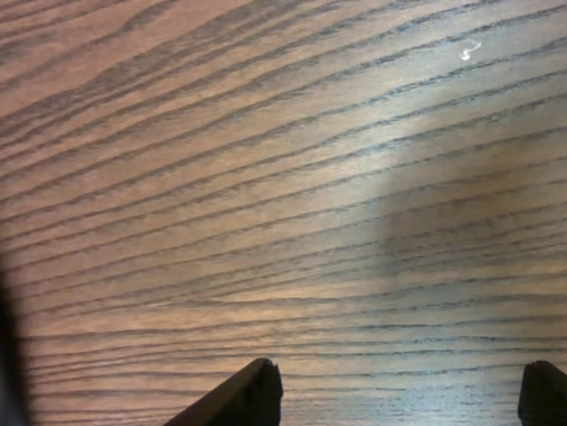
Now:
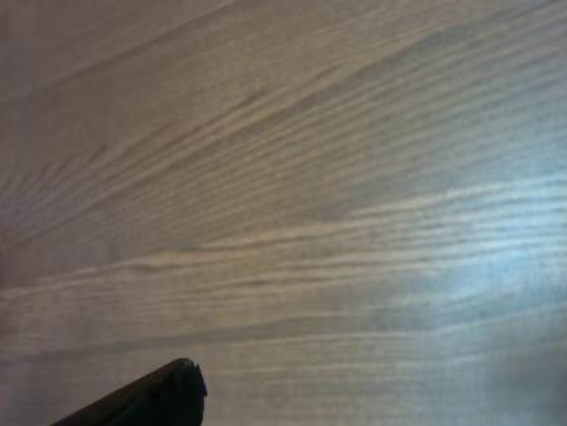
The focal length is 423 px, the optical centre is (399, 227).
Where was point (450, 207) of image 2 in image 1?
[406, 299]
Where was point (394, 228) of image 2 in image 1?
[313, 326]
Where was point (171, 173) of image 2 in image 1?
out of view
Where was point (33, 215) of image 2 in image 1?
out of view
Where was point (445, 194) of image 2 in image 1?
[396, 278]
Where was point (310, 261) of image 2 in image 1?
[177, 366]
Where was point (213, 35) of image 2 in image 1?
out of view
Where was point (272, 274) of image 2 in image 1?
[117, 381]
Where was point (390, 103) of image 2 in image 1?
[285, 100]
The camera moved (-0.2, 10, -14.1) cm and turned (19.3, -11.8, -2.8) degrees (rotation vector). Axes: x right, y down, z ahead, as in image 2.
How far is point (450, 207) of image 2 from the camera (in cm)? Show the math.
Same point in image 1: (406, 299)
Lens distortion: small
With the camera's turn undone = (406, 299) rotated by (-19.3, 11.8, 2.8) degrees = (494, 469)
Parallax in y = 469 - 207 = 262 px
Pixels from centre = 469 - 227 = 242 px
Depth = (focal length * move down - pixels from centre * move ahead) / parallax = (423 * 10 - 242 * (-14.1)) / 262 = (4230 - (-3412.2)) / 262 = 7642.2 / 262 = 29.2 cm
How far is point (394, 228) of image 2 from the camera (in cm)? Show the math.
Same point in image 1: (313, 326)
Lens distortion: small
With the camera's turn undone = (313, 326) rotated by (-19.3, 11.8, 2.8) degrees = (387, 489)
Parallax in y = 489 - 228 = 261 px
Pixels from centre = 489 - 227 = 262 px
Depth = (focal length * move down - pixels from centre * move ahead) / parallax = (423 * 10 - 262 * (-14.1)) / 261 = (4230 - (-3694.2)) / 261 = 7924.2 / 261 = 30.4 cm
